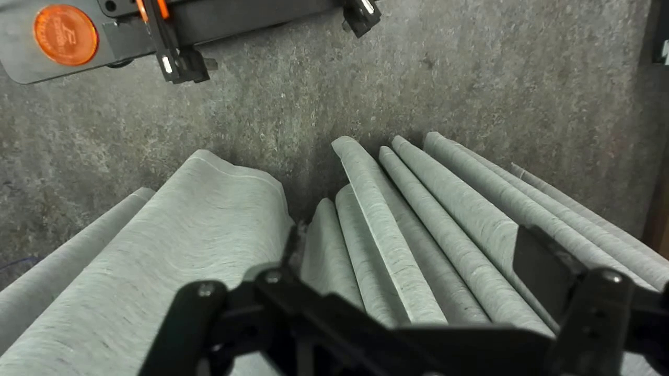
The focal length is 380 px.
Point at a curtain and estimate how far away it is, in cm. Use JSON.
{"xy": [387, 224], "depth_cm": 72.2}
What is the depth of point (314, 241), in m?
1.21
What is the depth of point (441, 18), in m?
1.39
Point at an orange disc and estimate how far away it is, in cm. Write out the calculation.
Position in the image: (66, 35)
Edges: (34, 35), (98, 35)
Size in pixels = 98 − 34 = 64 px
True size ≈ 7.3 cm
Distance from the camera = focal length × true size ÷ size in pixels = 380 × 7.3 ÷ 64 = 43.3 cm
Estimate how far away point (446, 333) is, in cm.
9.4
